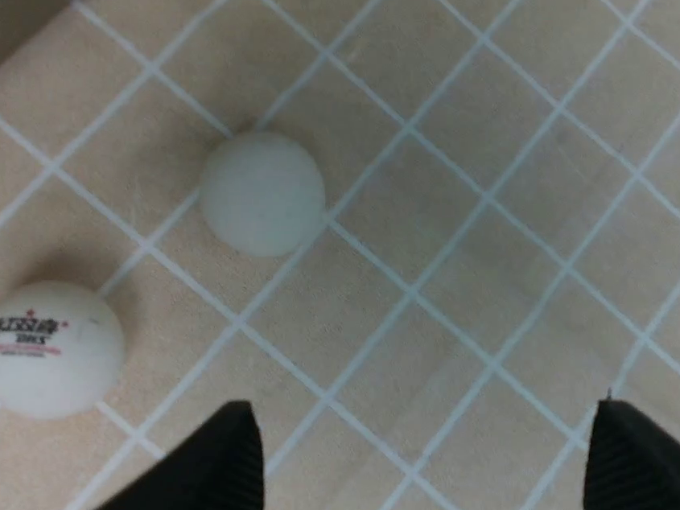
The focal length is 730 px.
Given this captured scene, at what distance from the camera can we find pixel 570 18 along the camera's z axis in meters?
0.288

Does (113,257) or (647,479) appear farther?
(113,257)

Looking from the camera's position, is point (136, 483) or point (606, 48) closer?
point (136, 483)

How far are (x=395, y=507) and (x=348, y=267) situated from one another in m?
0.085

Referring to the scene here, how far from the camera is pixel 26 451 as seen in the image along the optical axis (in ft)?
0.789

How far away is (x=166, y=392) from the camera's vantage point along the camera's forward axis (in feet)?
0.812

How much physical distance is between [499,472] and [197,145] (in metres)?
0.157

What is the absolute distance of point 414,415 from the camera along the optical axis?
253mm

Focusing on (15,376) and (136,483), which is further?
(15,376)

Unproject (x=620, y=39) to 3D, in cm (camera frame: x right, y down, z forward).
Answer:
(11.3, -8.8, 28.8)

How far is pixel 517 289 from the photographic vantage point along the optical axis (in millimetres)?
265

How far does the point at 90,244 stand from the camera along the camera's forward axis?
0.253 metres

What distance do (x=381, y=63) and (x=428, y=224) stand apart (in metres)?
0.064

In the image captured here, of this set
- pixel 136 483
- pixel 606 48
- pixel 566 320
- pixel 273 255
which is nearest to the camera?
pixel 136 483

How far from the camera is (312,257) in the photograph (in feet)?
0.852

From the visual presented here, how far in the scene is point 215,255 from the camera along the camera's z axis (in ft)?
0.842

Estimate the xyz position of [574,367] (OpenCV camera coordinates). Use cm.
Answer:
(8.7, 4.2, 26.2)

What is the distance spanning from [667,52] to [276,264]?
18.1cm

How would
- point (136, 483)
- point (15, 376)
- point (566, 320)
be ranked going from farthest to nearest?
point (566, 320) > point (15, 376) > point (136, 483)

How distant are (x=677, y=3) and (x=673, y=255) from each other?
0.353 feet

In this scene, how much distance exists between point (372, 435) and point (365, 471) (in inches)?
0.48

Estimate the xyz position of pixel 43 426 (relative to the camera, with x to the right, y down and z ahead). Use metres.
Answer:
(-0.094, 0.055, 0.242)

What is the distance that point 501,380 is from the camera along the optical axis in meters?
0.258
